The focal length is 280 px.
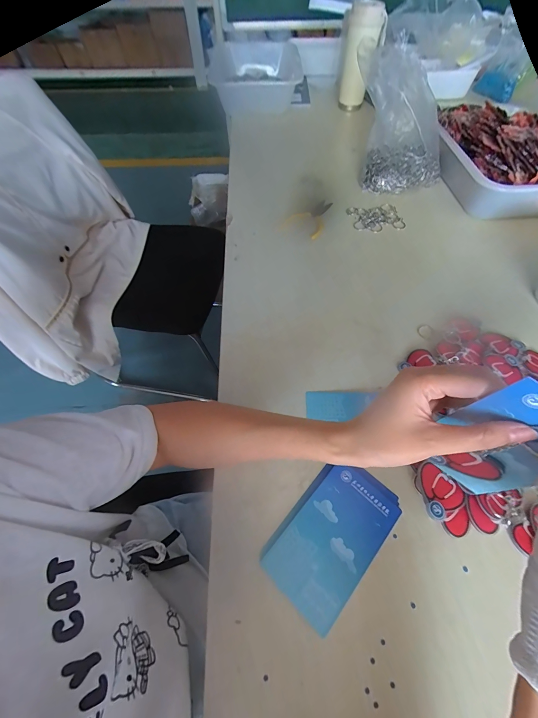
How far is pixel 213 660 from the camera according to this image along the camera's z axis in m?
0.25

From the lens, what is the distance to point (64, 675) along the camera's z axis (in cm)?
17.6

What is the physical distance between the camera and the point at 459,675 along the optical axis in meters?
0.24

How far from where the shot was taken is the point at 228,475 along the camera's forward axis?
1.057ft

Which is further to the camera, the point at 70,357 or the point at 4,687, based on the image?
the point at 70,357

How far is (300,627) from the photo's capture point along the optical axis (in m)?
0.26

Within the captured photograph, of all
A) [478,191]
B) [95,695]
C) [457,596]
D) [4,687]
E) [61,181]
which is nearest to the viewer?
[4,687]

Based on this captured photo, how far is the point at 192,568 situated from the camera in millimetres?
353

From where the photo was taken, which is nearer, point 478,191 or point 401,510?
point 401,510

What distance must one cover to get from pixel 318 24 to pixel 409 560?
1.59 metres

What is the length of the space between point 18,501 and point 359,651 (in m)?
0.30

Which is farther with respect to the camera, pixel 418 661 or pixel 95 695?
pixel 418 661

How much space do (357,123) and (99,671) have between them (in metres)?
1.14

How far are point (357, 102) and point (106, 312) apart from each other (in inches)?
36.25

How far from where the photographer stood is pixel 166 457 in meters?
0.32

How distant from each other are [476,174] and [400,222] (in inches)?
5.71

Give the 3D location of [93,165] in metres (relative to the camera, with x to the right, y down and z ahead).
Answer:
(-0.590, -0.650, 0.956)

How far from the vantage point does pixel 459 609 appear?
265 millimetres

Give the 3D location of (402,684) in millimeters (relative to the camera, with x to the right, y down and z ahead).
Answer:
(112, 273, 239)

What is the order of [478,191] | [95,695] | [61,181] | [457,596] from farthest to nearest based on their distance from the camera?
[61,181], [478,191], [457,596], [95,695]

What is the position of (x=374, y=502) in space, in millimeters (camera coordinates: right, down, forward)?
(113, 154, 304)

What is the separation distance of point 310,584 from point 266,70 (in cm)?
123.7

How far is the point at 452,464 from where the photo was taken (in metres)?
0.24
